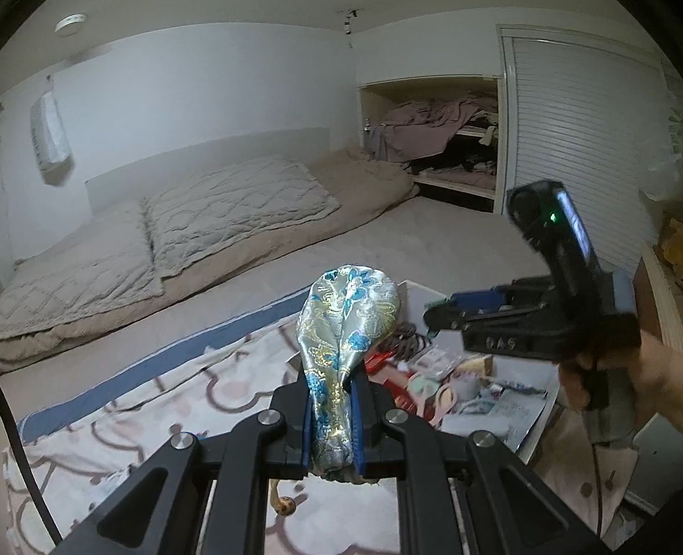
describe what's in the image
A gripper holds a shiny pale pouch with blue and gold patterns above a bed, with a box of assorted items behind it and a hand holding a second gripper device on the right.
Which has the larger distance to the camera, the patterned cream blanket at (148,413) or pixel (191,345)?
pixel (191,345)
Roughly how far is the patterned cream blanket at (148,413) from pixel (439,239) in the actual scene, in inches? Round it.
37
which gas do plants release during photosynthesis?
oxygen
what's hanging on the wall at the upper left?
a white bag
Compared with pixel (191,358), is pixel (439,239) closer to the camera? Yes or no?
No
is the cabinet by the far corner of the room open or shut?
open
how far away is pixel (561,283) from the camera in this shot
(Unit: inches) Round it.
5
